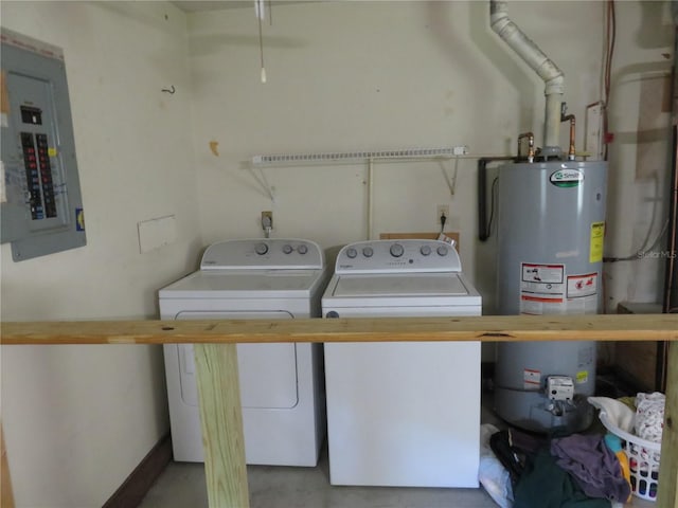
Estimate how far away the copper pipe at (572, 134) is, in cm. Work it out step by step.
Edge pixels: (568, 114), (568, 159)
True size ≈ 21.8 cm
Size in pixels = 159 - 114 = 45 px
Focal length ≈ 470 px
Distance = focal length * true size / size in pixels = 470 * 21.8 / 45 = 227.7 cm
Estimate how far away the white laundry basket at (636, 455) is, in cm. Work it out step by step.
Edge pixels: (601, 409), (642, 499)
True size ≈ 39.0 cm
Size in pixels = sqrt((642 - 601)^2 + (499 - 409)^2) = 99 px
Distance = focal length * true size / size in pixels = 470 * 39.0 / 99 = 185.2 cm
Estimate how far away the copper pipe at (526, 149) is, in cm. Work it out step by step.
Edge pixels: (528, 132), (526, 161)
True size ≈ 14.3 cm
Size in pixels = sqrt((528 - 526)^2 + (161 - 132)^2) = 29 px
Distance = focal length * true size / size in pixels = 470 * 14.3 / 29 = 231.8 cm
